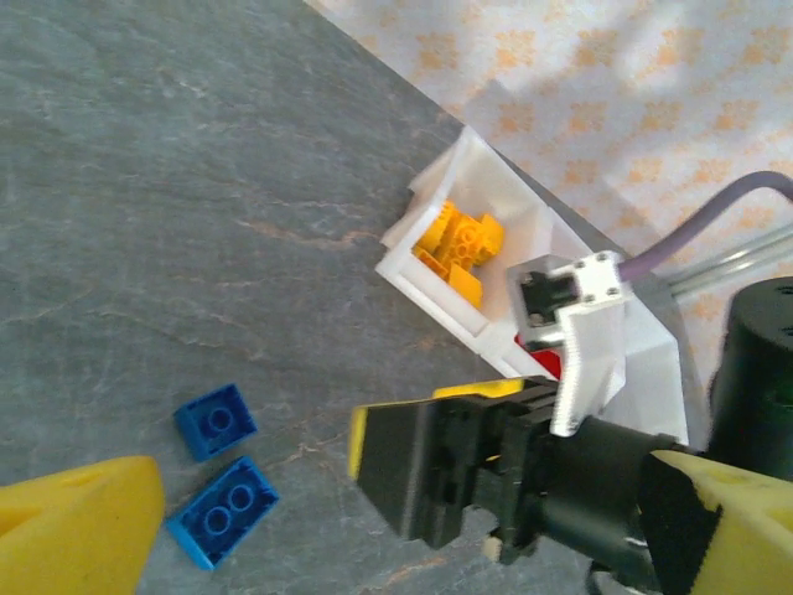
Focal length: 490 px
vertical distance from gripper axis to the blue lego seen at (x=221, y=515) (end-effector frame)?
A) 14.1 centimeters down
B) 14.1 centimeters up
A) 14.1 centimeters down

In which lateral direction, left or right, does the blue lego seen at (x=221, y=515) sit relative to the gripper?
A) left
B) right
A) left

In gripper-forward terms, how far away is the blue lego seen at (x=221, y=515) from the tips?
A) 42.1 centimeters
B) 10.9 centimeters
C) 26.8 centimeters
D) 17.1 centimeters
B) 10.9 centimeters

